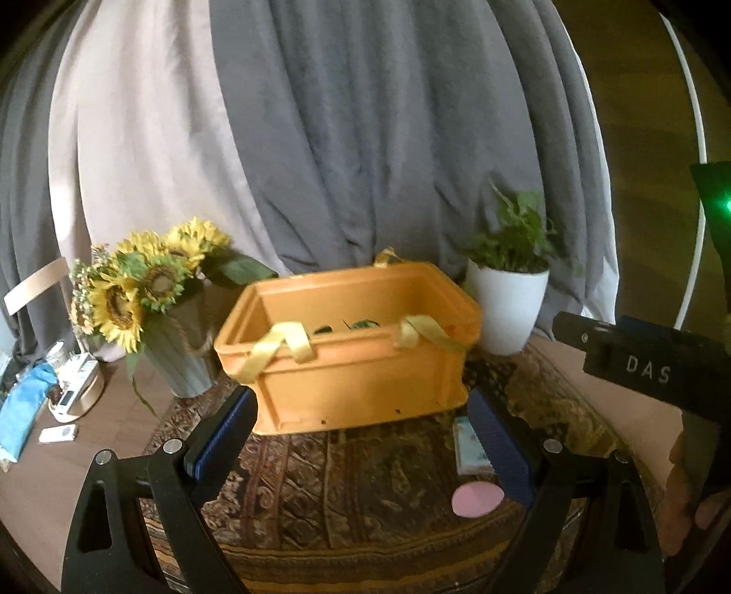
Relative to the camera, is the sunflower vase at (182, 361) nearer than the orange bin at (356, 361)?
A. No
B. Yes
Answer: A. No
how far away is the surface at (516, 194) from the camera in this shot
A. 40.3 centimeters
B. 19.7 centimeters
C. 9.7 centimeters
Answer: A. 40.3 centimeters
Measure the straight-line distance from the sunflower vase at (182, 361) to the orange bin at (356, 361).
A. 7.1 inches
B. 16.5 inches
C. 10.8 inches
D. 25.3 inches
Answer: C. 10.8 inches
